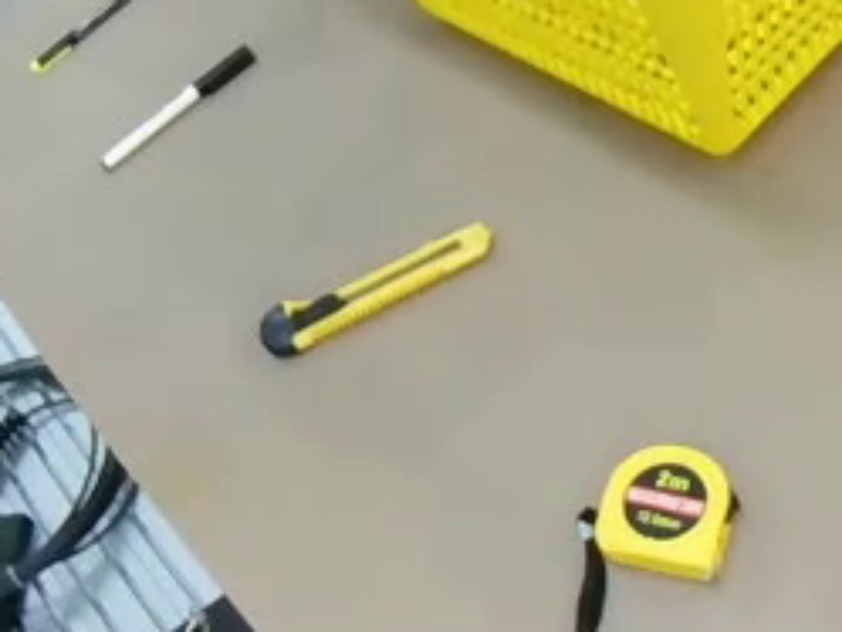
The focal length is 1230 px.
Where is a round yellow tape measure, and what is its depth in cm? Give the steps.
Location: (667, 508)
Edges: (585, 556), (732, 488)
Size in the image = sqrt((732 - 585)^2 + (556 - 488)^2) = 162 px
Physical size ≈ 7.6 cm
Depth = focal length * physical size / size in the image = 1230 * 7.6 / 162 = 57.7 cm
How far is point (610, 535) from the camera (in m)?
0.55
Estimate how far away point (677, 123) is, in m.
0.67
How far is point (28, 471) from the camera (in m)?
0.90
